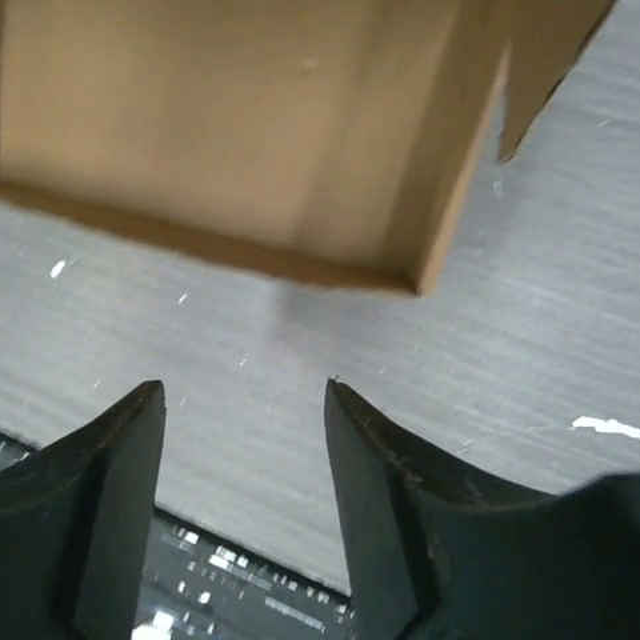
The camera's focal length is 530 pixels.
| the cardboard near (286,139) depth value | 11 inches |
